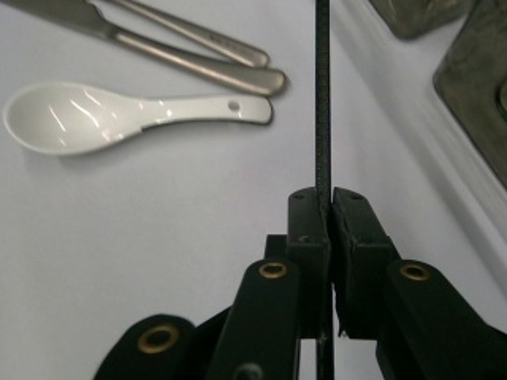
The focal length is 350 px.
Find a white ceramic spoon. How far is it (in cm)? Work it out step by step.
Pixel: (113, 114)
Endpoints: (3, 118), (271, 118)
Span in pixels = 271 - 3 = 268 px
True span ≈ 13.6 cm
Distance from the camera = focal length · true span / span in pixels = 350 · 13.6 / 268 = 17.8 cm
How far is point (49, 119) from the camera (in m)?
0.183
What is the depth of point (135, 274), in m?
0.168
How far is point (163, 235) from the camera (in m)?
0.173
